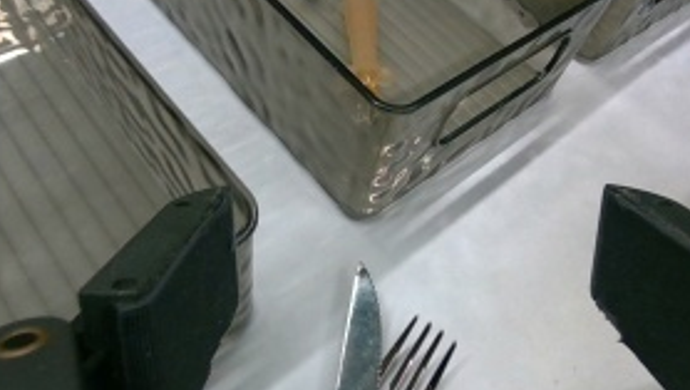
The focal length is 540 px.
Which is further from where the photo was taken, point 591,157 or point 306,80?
point 591,157

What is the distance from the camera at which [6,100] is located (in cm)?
24.7

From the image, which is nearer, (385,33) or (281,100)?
(281,100)

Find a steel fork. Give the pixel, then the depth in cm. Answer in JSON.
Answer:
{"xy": [408, 381], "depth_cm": 20.4}

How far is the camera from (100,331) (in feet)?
0.223

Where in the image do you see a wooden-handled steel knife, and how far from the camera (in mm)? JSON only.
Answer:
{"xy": [358, 381], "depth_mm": 195}

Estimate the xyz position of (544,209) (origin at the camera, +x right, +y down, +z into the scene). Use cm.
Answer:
(9.6, 0.7, 25.4)

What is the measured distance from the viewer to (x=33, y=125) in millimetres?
242

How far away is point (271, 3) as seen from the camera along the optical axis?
0.195 meters

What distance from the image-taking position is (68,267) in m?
0.210

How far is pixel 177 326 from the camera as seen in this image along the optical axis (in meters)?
0.075

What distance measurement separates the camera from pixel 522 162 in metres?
0.268

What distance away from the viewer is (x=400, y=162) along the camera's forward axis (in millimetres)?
209

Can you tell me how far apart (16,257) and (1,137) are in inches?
2.33

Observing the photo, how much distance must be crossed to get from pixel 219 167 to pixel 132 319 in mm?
94

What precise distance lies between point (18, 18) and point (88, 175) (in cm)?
10.3

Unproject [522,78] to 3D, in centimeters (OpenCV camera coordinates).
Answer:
(9.7, -6.4, 28.7)

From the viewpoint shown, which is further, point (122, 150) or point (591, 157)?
point (591, 157)

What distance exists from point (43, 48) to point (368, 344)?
20.8 centimetres
